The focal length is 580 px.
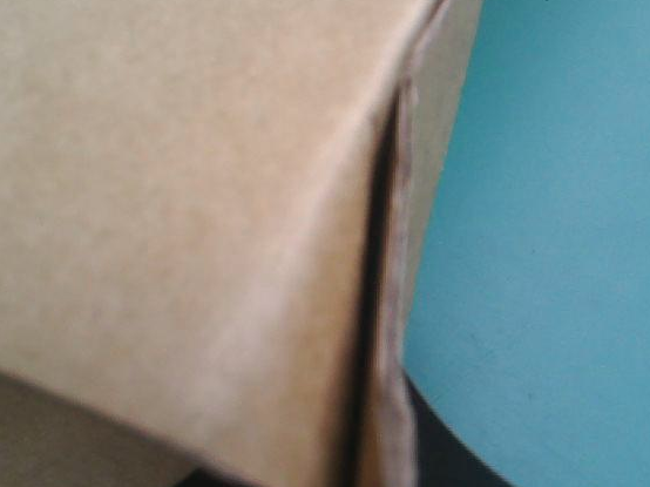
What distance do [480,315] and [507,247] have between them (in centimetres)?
3.4

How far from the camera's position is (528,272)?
0.245m

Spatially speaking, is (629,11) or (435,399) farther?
(629,11)

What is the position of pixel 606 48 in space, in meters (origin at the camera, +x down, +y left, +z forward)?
(-0.098, -0.141, 0.288)

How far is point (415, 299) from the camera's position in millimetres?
248

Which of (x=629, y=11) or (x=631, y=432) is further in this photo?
(x=629, y=11)

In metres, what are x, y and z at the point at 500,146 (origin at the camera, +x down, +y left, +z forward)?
(-0.046, -0.083, 0.274)

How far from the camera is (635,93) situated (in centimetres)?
27.5

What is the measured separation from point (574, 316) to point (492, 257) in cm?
4.0

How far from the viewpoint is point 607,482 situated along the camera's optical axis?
209 millimetres

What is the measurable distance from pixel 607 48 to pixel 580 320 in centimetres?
14.5

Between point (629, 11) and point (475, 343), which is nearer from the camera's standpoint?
point (475, 343)

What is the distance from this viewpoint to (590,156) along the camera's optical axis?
26.4cm

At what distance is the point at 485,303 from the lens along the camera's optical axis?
9.55 inches

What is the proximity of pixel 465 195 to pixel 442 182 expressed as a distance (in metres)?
0.012

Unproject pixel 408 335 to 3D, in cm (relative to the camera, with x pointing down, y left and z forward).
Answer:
(3.8, -3.5, 24.2)

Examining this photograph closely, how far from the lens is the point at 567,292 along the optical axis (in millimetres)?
240

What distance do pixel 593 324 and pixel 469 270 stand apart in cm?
5.2

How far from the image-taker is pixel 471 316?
241 millimetres

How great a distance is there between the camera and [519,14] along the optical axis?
305 millimetres

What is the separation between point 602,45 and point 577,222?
4.02 inches
